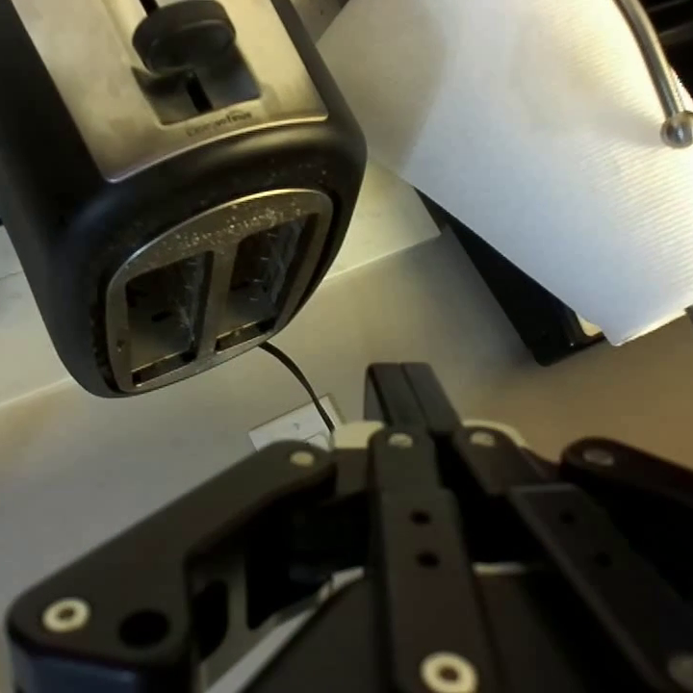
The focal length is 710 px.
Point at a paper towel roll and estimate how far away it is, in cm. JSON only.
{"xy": [499, 92], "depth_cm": 39.4}
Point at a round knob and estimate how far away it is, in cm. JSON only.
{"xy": [186, 32], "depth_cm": 24.0}
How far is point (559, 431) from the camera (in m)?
0.643
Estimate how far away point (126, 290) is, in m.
0.308
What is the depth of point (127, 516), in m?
0.568
